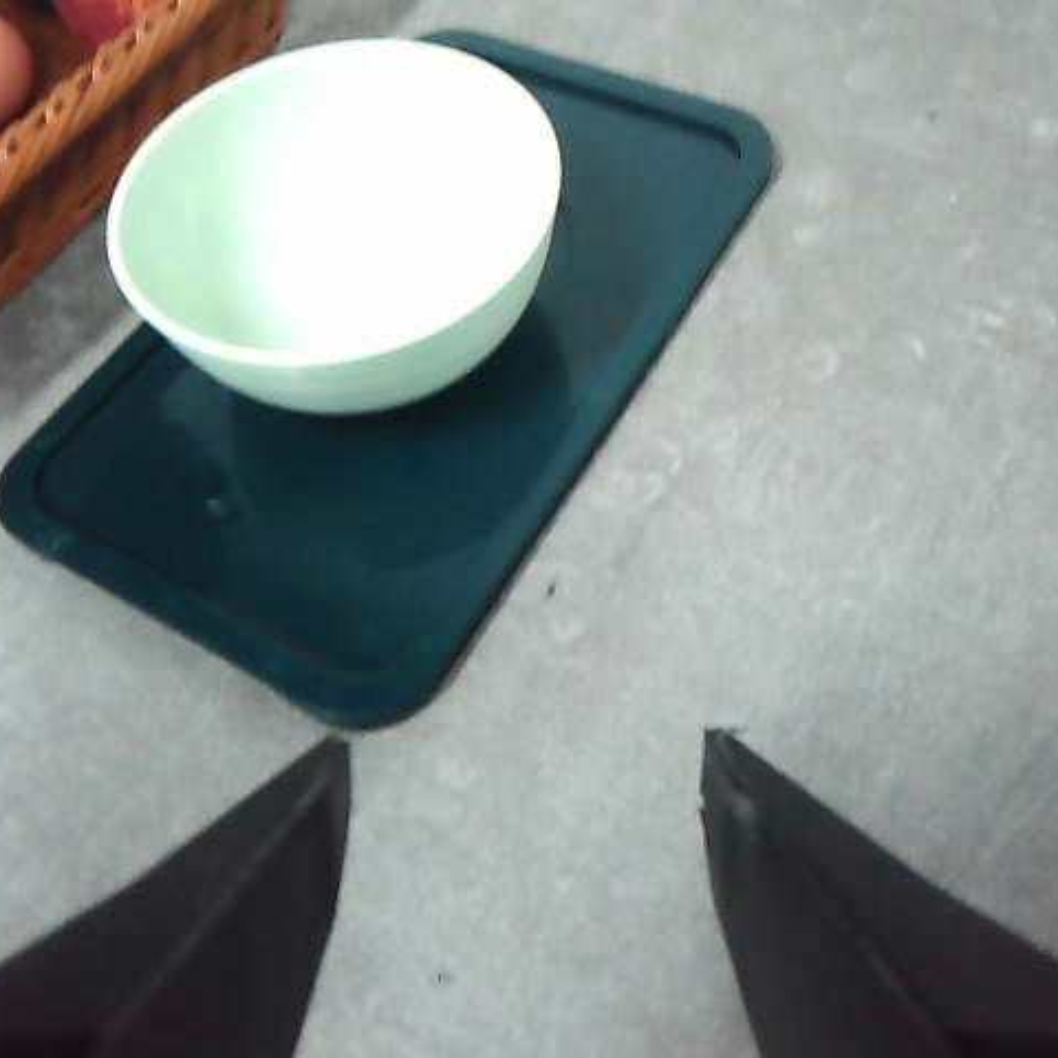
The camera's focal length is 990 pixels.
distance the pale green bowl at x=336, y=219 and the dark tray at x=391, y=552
0.128 m
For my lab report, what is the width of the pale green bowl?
0.128 m
